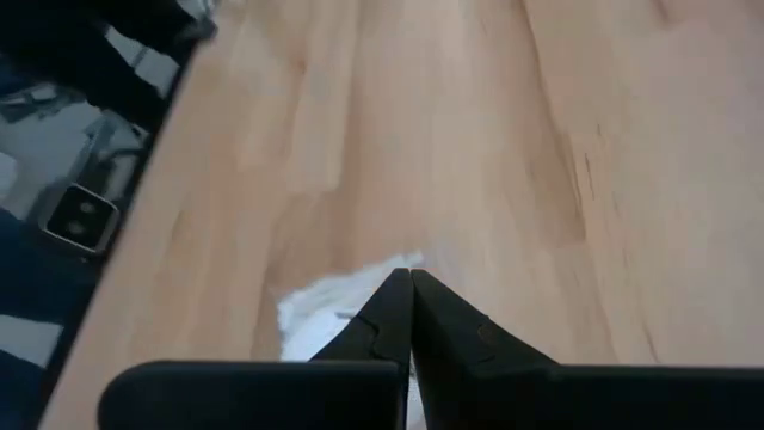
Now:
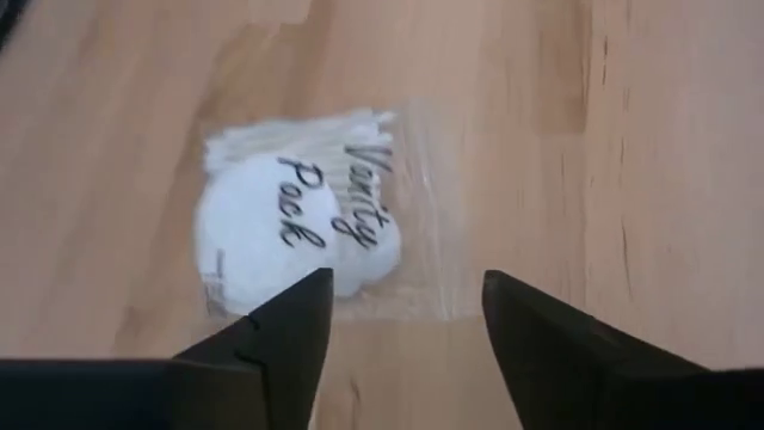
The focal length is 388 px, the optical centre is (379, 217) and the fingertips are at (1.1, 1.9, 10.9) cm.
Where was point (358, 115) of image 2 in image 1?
[393, 260]
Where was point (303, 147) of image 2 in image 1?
[354, 297]
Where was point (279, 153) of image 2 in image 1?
[336, 306]
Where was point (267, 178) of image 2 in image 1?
[330, 331]
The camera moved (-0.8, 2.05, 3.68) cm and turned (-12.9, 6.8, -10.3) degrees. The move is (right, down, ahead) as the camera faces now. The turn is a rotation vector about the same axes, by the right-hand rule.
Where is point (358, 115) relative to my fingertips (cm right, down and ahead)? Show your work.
Match in image 1: (393, 260)
Lens distortion: small
With the camera's turn undone = (393, 260) rotated by (12.9, -6.8, 10.3) degrees = (347, 170)
Shift in y = 170 - 115 = 55 px
Pixels from centre = 170 - 217 = -47 px
Depth = (focal length * move down - pixels from centre * move ahead) / shift = (388 * 2.05 - (-47) * 3.68) / 55 = (795.4 - (-172.96)) / 55 = 968.36 / 55 = 17.6 cm
Right of the camera = (x - centre x) * depth / focal length = (358 - 379) * 17.6 / 388 = -1.0 cm
Down from the camera = (y - centre y) * depth / focal length = (115 - 217) * 17.6 / 388 = -4.6 cm
From the fingertips = (right, down, depth) - fingertips = (-1.0, -4.6, 17.6) - (1.1, 1.9, 10.9) = (-2.1, -6.5, 6.7) cm
Between the fingers? no
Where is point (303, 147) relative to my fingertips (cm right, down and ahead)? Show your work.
Match in image 1: (354, 297)
Lens distortion: small
With the camera's turn undone = (354, 297) rotated by (12.9, -6.8, 10.3) degrees = (302, 200)
Shift in y = 200 - 147 = 53 px
Pixels from centre = 200 - 217 = -17 px
Depth = (focal length * move down - pixels from centre * move ahead) / shift = (388 * 2.05 - (-17) * 3.68) / 53 = (795.4 - (-62.56)) / 53 = 857.96 / 53 = 16.2 cm
Right of the camera = (x - centre x) * depth / focal length = (303 - 379) * 16.2 / 388 = -3.2 cm
Down from the camera = (y - centre y) * depth / focal length = (147 - 217) * 16.2 / 388 = -2.9 cm
From the fingertips = (right, down, depth) - fingertips = (-3.2, -2.9, 16.2) - (1.1, 1.9, 10.9) = (-4.3, -4.8, 5.3) cm
Between the fingers? no
